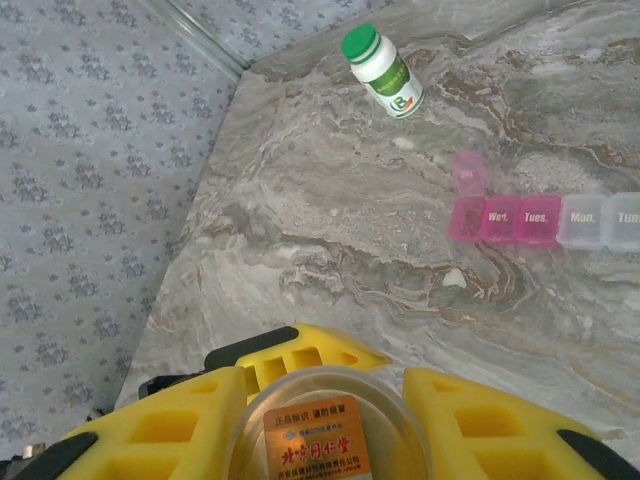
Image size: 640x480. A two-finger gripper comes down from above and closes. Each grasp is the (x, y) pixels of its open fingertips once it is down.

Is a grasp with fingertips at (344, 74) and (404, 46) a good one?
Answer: Yes

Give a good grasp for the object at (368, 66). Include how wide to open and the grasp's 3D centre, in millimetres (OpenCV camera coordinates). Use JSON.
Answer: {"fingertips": [[347, 82], [399, 34]], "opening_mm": 70, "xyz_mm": [55, -192, 411]}

